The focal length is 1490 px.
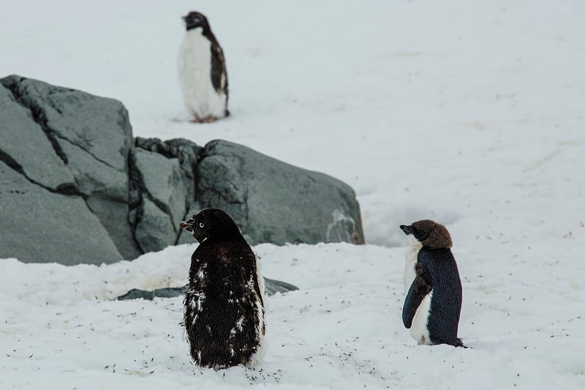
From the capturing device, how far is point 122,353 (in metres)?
10.4

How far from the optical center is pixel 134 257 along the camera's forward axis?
18.3 metres

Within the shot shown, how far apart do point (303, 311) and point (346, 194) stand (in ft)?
21.6

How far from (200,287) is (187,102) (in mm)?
21590

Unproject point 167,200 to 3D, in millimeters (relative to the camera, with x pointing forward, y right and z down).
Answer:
(18687, -1572, 73)

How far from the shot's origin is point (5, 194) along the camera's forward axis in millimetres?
17219

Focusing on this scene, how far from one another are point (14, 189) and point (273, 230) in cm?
361

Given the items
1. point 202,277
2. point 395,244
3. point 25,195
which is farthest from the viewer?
point 395,244

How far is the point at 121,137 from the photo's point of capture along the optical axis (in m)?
19.2

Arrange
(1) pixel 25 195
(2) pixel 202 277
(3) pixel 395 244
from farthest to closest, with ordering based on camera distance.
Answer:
1. (3) pixel 395 244
2. (1) pixel 25 195
3. (2) pixel 202 277

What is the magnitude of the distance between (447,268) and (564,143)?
14.8 metres

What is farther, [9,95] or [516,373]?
[9,95]

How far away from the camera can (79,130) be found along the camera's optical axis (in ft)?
61.9

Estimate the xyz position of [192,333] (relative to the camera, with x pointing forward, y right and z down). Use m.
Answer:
(9.67, -0.65, 0.90)

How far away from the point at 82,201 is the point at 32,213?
99 cm

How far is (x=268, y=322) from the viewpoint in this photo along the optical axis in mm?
13758

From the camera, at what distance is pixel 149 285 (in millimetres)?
16406

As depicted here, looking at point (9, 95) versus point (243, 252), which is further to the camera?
point (9, 95)

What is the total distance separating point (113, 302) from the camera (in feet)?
46.5

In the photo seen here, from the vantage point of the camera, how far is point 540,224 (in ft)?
68.5

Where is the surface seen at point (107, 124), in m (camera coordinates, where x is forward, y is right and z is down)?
(19.23, -2.39, -0.92)

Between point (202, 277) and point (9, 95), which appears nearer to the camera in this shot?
point (202, 277)

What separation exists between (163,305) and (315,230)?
590 centimetres
